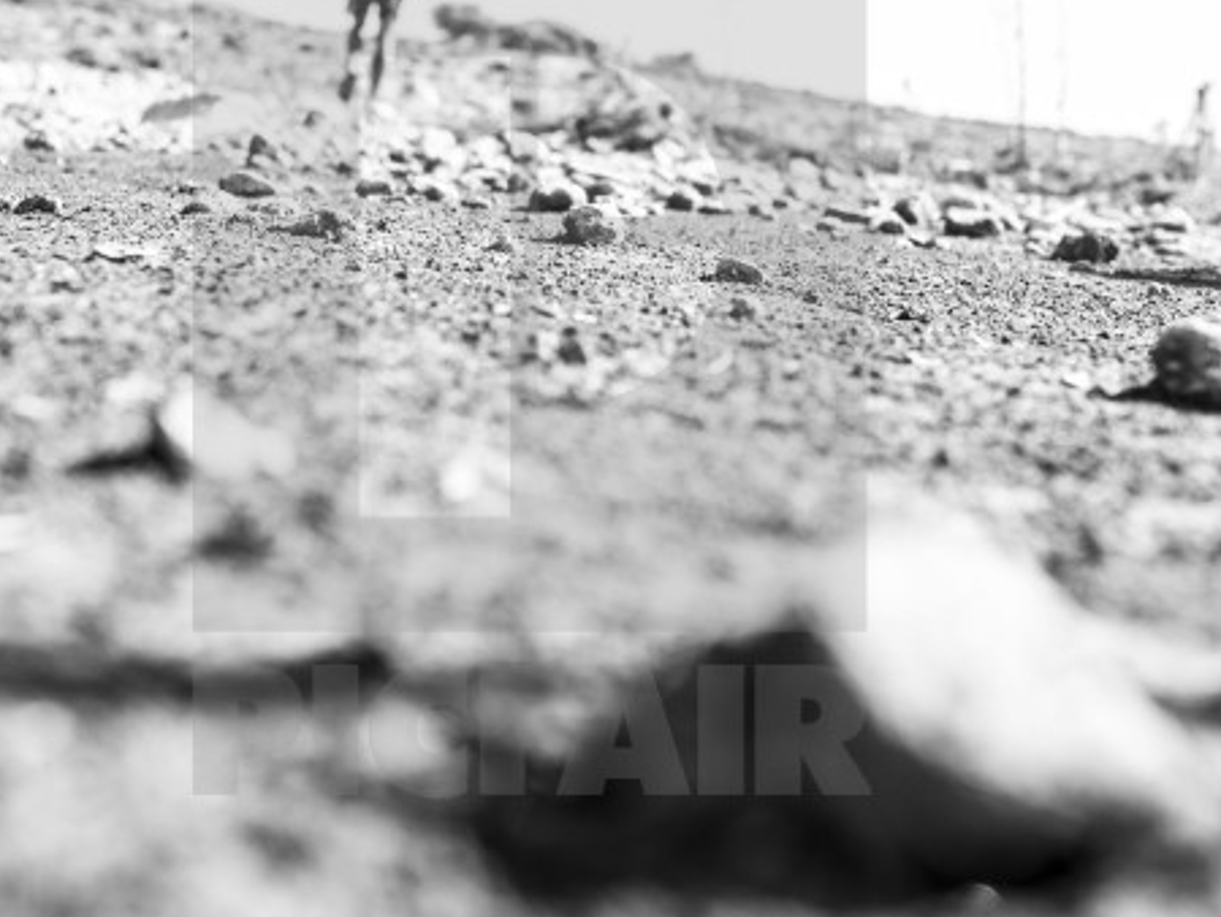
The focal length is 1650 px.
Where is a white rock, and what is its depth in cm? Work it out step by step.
Pixel: (997, 701)
Opposite edges: (869, 503), (1102, 842)
Apparent size = sqrt((1102 - 869)^2 + (842 - 503)^2) = 411 px
Physical size: about 5.3 cm
Depth = focal length * physical size / apparent size = 1650 * 5.3 / 411 = 21.3 cm
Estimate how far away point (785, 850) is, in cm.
20.9
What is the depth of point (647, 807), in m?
0.216
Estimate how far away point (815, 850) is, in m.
0.209
